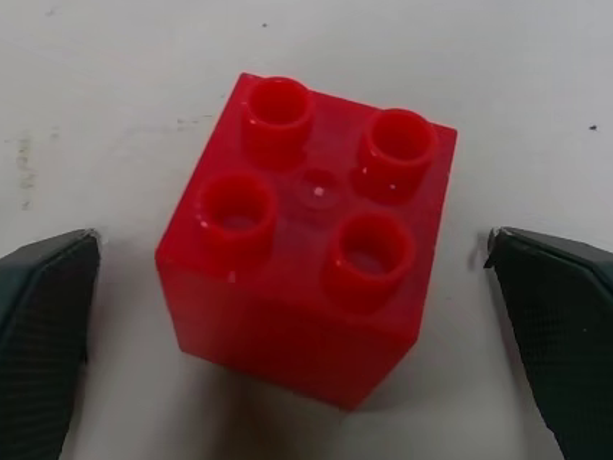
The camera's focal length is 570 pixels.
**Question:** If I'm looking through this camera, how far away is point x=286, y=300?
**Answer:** 6.8cm

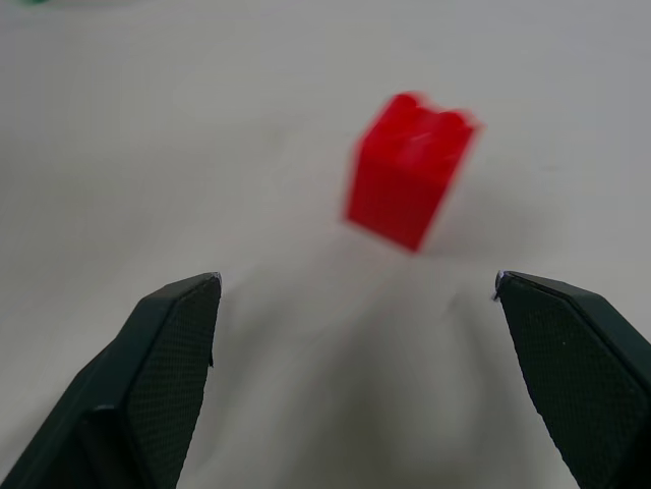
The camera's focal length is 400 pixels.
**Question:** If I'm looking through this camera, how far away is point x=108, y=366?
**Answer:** 6.0cm

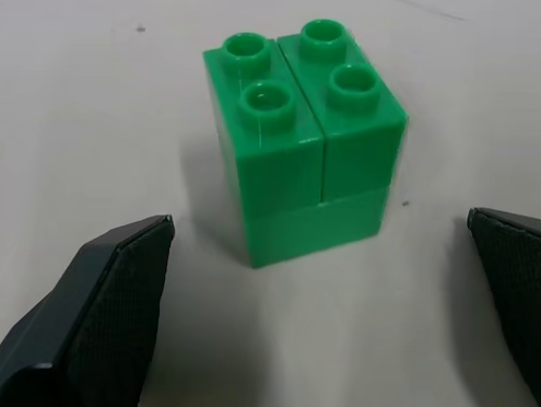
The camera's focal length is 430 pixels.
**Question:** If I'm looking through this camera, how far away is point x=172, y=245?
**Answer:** 10.7cm

